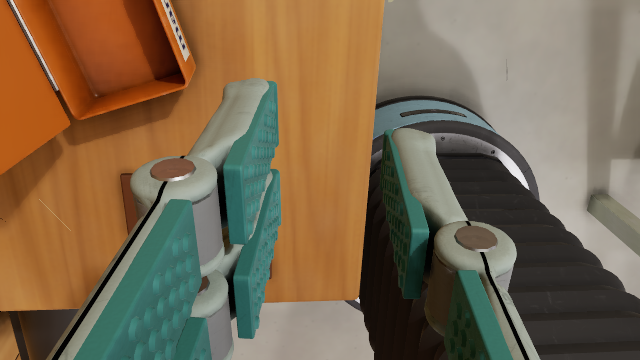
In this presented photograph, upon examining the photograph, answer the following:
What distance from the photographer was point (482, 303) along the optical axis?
0.09m

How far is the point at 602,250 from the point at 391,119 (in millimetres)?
849

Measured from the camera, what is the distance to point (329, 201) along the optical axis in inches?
18.72

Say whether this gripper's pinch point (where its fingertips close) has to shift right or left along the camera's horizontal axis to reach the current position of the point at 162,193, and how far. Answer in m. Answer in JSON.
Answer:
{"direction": "left", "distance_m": 0.028}

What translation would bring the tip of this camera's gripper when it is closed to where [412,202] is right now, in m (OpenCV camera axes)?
(0.017, 0.002, -0.022)

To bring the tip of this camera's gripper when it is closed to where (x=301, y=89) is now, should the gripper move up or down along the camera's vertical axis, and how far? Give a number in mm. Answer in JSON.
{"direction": "up", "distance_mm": 76}

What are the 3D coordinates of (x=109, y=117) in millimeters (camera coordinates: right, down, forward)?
(-168, -50, 423)

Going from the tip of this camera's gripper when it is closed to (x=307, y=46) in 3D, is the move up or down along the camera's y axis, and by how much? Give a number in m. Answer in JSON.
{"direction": "up", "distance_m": 0.107}

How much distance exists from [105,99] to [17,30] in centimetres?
7.9

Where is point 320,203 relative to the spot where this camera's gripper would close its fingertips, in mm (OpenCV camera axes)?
(-2, 19, 343)

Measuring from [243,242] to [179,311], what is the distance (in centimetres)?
2.6

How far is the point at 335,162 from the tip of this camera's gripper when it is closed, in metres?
0.33

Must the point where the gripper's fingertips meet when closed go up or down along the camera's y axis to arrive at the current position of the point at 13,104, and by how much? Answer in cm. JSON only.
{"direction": "up", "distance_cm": 4.8}

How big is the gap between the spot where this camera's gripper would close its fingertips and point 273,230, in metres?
0.02

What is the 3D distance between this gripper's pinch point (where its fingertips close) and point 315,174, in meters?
0.33

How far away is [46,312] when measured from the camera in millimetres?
844

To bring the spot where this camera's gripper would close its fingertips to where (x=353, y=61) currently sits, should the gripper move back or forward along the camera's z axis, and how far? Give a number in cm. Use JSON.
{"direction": "forward", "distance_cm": 29.0}

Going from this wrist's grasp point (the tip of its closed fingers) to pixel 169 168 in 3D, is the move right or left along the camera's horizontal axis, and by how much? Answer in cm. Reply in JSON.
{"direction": "left", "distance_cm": 2.9}

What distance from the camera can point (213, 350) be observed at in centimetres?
10.7

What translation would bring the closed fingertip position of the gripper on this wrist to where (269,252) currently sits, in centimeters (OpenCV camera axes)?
(-1.5, 1.6, 0.4)
